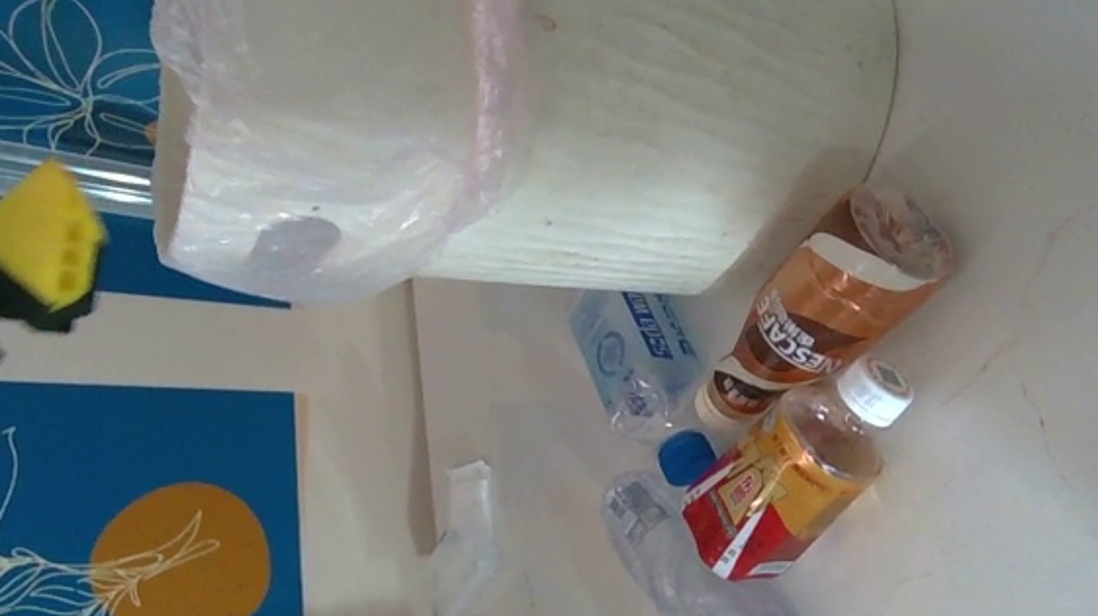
- Suppose another picture is butted against this photo's right edge. Is the brown-label bottle at (875, 257) nearer that shared border than the opposite edge?
- yes
- After turning the printed photo 180 degrees, which side of the brown-label bottle at (875, 257) is the blue cap at (686, 456) on, left or right?
- right
- Which horizontal direction in the image must a gripper holding the white cap at (875, 392) go to deliver it to the blue cap at (686, 456), right or left?
- left
- Suppose you set the brown-label bottle at (875, 257) and the white cap at (875, 392) one over the other. Which one could be fully concealed beneath the other, the white cap at (875, 392) or the brown-label bottle at (875, 257)?
- the white cap
- Which half of the frame is the better place to drop a tool that must not touch the white cap at (875, 392), left or right?
- left
